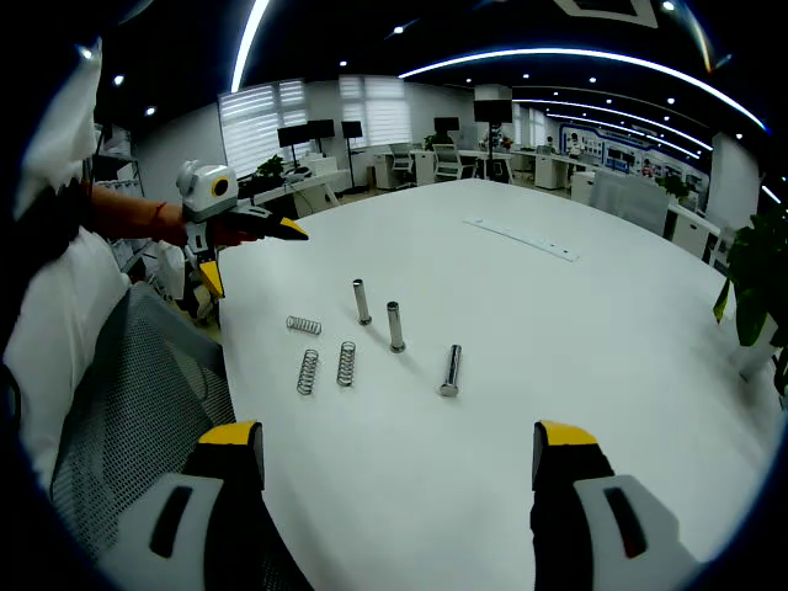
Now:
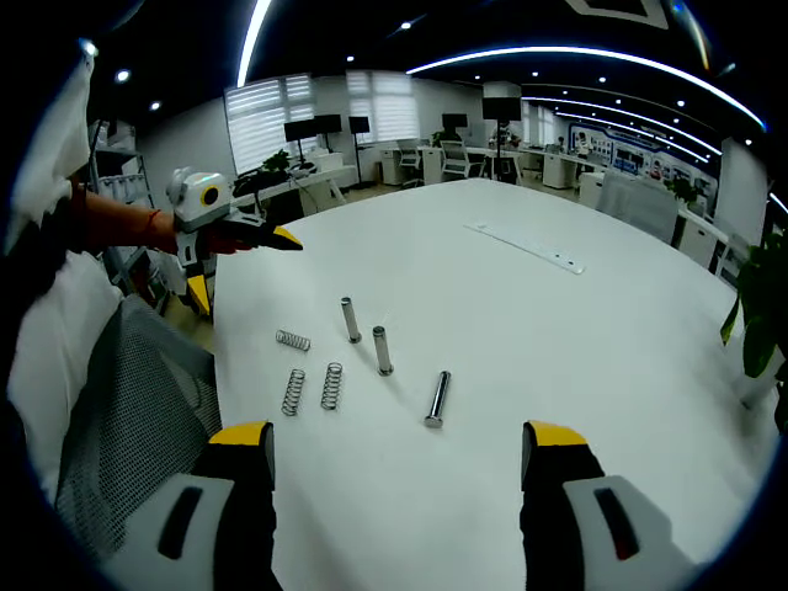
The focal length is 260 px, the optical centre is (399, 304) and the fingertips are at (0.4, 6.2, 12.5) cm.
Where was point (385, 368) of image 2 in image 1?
[398, 345]
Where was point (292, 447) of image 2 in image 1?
[309, 426]
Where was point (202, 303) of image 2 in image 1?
[214, 286]
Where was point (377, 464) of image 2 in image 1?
[396, 435]
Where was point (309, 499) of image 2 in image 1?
[328, 476]
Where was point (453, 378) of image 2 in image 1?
[464, 352]
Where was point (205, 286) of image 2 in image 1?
[216, 270]
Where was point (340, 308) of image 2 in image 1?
[352, 290]
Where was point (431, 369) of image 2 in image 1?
[442, 345]
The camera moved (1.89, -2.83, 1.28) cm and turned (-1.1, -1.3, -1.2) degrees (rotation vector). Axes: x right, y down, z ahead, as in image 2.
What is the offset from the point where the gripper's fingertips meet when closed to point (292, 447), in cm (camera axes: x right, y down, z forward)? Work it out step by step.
In image 1: (309, 426)
Lens distortion: too large to triangulate
Estimated depth ≈ 20.1 cm
Right of the camera ≈ -10.0 cm
Down from the camera ≈ 13.4 cm
Offset = (right, down, depth) − fingertips = (-10.0, 13.4, 20.1) − (0.4, 6.2, 12.5) = (-10.4, 7.2, 7.6) cm
If I closed now, would that point be between the fingertips? no
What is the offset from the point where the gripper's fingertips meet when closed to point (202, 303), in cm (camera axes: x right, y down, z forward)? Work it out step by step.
In image 1: (214, 286)
Lens distortion: too large to triangulate
Estimated depth ≈ 22.9 cm
Right of the camera ≈ -21.9 cm
Down from the camera ≈ -0.1 cm
Offset = (right, down, depth) − fingertips = (-21.9, -0.1, 22.9) − (0.4, 6.2, 12.5) = (-22.3, -6.3, 10.4) cm
If I closed now, would that point be between the fingertips? no
